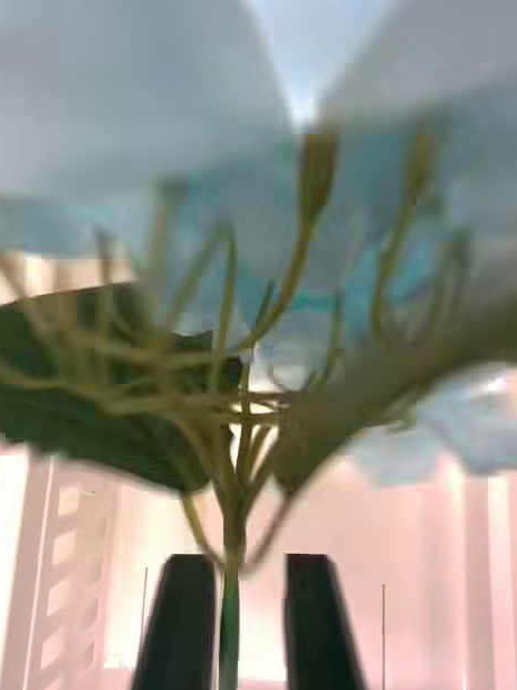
Which is at less depth: the spot at pixel (146, 540) or the spot at pixel (5, 593)?
Answer:
The spot at pixel (5, 593)
what depth is the spot at pixel (401, 542) at
Give it in inches.
Answer:
11.5 inches
Would you say the spot at pixel (489, 578) sits under 18 inches away from the camera? Yes or no?
Answer:
Yes
